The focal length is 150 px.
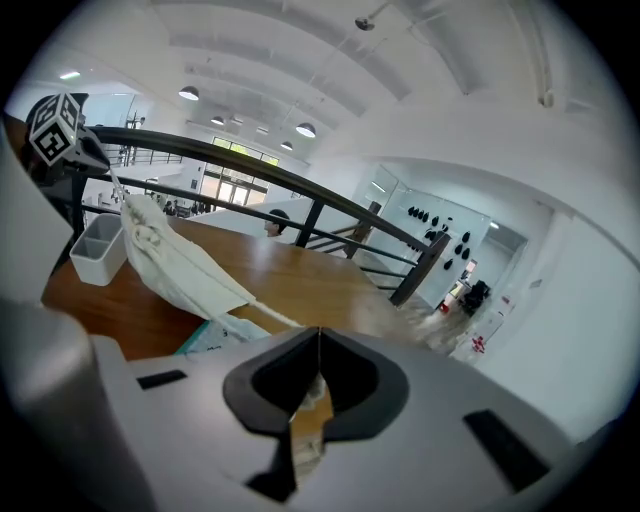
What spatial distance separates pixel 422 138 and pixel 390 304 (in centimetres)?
270.9

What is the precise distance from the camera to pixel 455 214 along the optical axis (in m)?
2.726

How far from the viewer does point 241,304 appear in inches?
10.53

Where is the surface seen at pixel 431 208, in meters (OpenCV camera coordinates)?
(2.899, -1.168, 3.273)

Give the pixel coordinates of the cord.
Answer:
[279,317]

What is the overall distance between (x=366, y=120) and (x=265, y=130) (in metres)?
4.062

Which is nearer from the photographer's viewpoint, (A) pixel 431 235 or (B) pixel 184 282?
(B) pixel 184 282

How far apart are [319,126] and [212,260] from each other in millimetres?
6244

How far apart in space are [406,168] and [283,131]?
4898 millimetres

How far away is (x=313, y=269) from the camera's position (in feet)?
1.801

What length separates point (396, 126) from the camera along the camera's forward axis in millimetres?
2223

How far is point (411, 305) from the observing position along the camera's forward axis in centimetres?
256.0

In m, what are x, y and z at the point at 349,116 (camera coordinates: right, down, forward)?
(0.898, -4.021, 3.465)

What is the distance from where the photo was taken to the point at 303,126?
9.733 ft

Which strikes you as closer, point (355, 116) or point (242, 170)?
point (242, 170)

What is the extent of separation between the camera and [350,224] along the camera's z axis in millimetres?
2765

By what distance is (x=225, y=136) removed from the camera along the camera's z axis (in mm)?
4619

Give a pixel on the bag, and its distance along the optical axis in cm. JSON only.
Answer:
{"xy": [185, 265], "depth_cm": 25.3}

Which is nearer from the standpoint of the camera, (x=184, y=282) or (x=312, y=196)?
(x=184, y=282)
